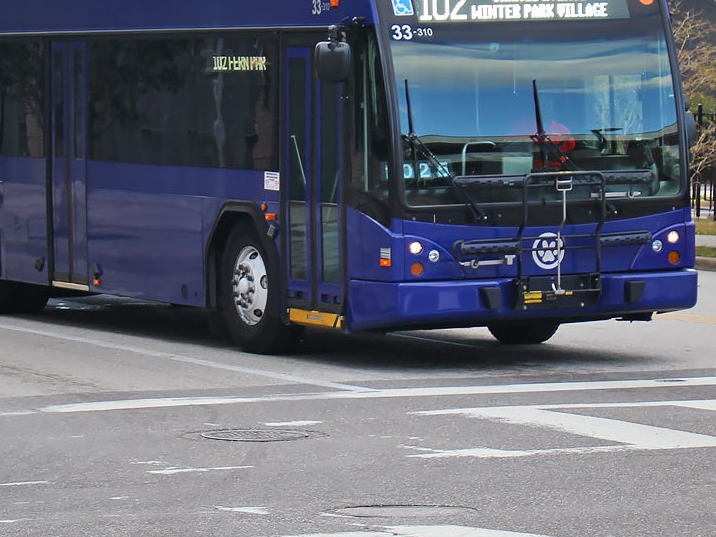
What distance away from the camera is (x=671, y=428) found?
1177 cm

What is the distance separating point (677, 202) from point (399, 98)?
7.79 feet

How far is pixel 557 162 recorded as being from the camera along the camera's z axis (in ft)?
48.1

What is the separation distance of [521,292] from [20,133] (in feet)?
18.9

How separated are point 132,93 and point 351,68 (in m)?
3.14

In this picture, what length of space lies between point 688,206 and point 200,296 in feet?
12.6

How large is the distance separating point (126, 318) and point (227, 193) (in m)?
3.56

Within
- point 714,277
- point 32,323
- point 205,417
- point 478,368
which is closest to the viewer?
point 205,417

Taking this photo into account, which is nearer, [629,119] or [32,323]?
[629,119]

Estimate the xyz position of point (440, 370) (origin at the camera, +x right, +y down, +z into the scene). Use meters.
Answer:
(0.60, 0.74, 14.91)

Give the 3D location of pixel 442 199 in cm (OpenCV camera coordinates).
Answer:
(59, -48, 1435)

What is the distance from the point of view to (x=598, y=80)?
1491cm

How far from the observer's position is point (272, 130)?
15278 mm

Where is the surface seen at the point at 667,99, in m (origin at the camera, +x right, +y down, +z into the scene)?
(2.27, -1.24, 15.11)

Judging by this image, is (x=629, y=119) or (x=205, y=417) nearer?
(x=205, y=417)

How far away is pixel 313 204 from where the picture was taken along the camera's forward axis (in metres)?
14.9

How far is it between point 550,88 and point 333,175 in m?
1.68

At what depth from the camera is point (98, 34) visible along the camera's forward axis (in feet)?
56.6

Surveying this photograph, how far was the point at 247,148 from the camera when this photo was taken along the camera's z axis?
51.0 feet

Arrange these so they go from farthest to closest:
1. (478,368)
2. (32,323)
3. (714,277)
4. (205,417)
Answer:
(714,277)
(32,323)
(478,368)
(205,417)

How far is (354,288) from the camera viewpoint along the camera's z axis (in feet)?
47.6

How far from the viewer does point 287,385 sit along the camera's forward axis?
14072 millimetres

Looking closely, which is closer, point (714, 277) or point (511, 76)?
point (511, 76)
